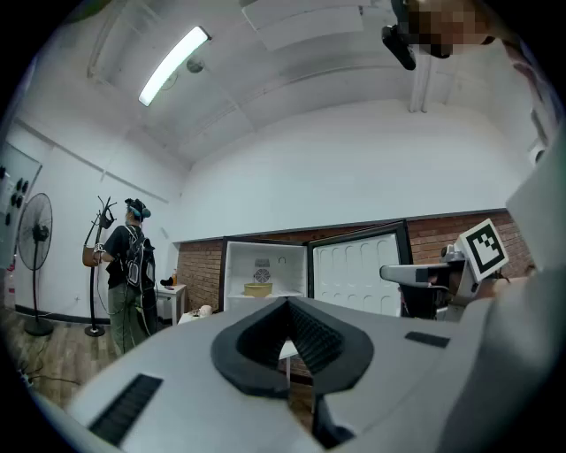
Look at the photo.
1. Check which of point (361, 222) and point (189, 179) is farther from the camera.
point (189, 179)
2. distance camera point (254, 181)
Roughly is fine.
142 cm
3. How far from the camera would you say point (183, 130) is? Roughly is fine.
166 cm
